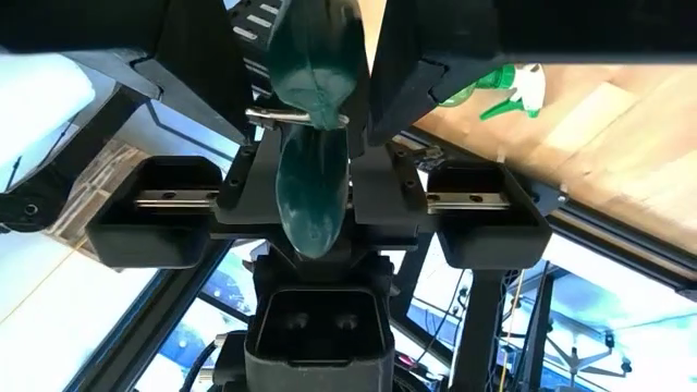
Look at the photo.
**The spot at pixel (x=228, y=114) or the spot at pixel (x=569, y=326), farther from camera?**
The spot at pixel (x=569, y=326)

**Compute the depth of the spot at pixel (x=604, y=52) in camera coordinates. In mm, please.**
35 mm

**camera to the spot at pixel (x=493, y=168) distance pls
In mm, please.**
175 mm

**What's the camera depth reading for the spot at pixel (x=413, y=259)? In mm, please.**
1069 mm

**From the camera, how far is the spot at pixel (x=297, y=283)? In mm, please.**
155 mm

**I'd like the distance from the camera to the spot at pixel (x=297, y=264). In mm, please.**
152 mm

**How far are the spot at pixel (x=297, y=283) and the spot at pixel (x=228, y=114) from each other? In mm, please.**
91 mm

